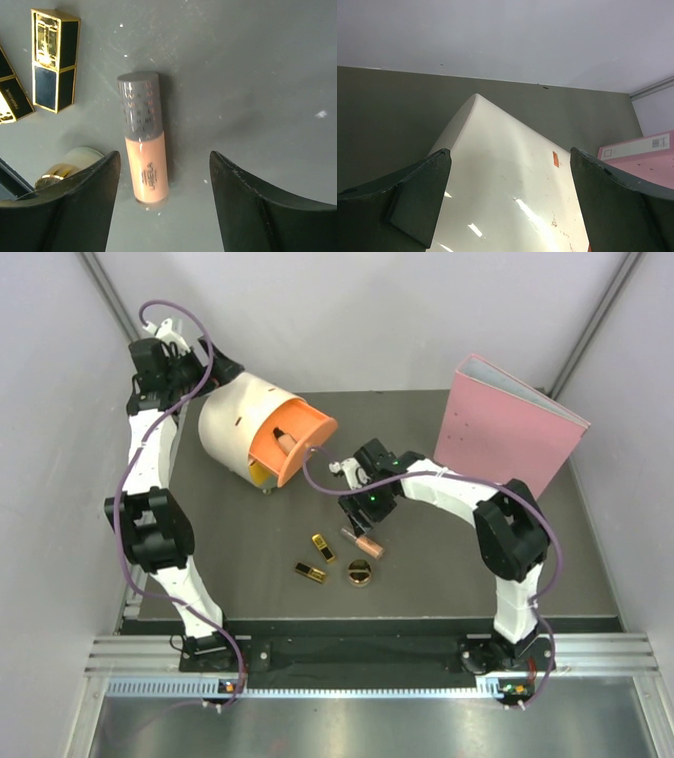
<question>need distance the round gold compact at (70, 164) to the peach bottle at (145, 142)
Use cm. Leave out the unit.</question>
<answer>8.3</answer>
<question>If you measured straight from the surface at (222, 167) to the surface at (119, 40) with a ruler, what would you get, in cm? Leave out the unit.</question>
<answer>11.7</answer>
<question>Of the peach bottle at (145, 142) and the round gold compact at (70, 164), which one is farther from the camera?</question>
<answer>round gold compact</answer>
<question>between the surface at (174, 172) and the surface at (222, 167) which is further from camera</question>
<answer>surface at (174, 172)</answer>
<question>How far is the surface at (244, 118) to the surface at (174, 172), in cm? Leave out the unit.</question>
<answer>8.2</answer>
